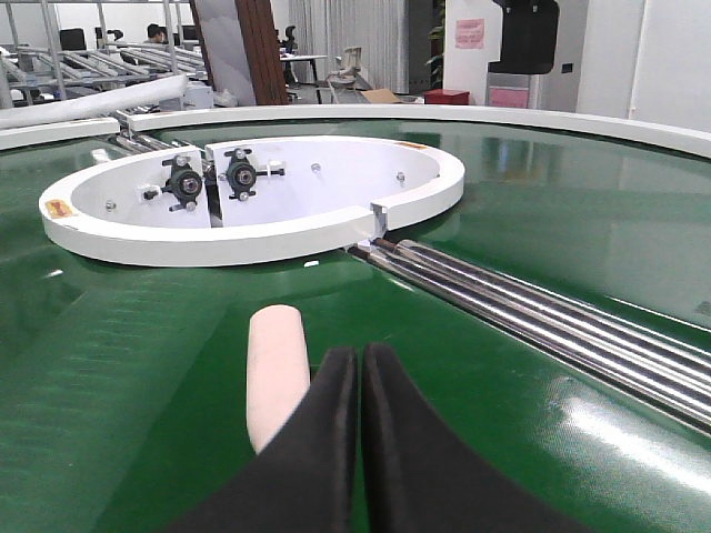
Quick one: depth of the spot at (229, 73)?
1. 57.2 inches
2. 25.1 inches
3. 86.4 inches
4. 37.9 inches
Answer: 3
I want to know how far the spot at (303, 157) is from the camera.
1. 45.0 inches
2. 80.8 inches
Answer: 1
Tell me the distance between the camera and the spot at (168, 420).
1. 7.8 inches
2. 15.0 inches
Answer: 2
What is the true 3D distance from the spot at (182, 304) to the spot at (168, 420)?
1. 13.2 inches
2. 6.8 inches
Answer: 2
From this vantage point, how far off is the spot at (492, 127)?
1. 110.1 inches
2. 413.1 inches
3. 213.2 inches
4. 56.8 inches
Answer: 4
